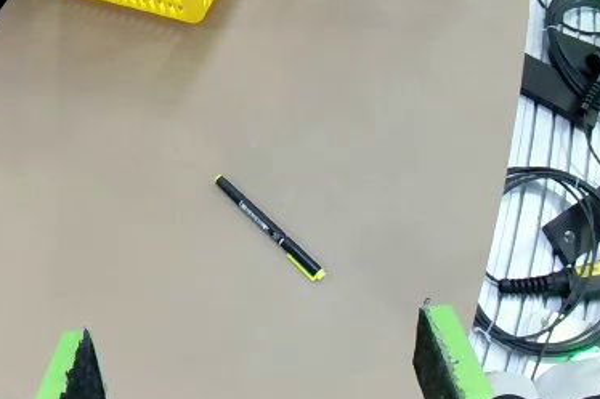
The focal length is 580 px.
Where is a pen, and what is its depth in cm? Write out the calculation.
Position in the image: (287, 244)
Edge pixels: (217, 176), (319, 278)
Span in the image = sqrt((319 - 217)^2 + (278 - 176)^2) = 144 px
Physical span: about 13.2 cm
Depth = focal length * physical span / span in the image = 580 * 13.2 / 144 = 53.2 cm
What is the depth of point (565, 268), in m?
0.598
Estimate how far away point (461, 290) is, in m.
0.480
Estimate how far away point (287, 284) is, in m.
0.497
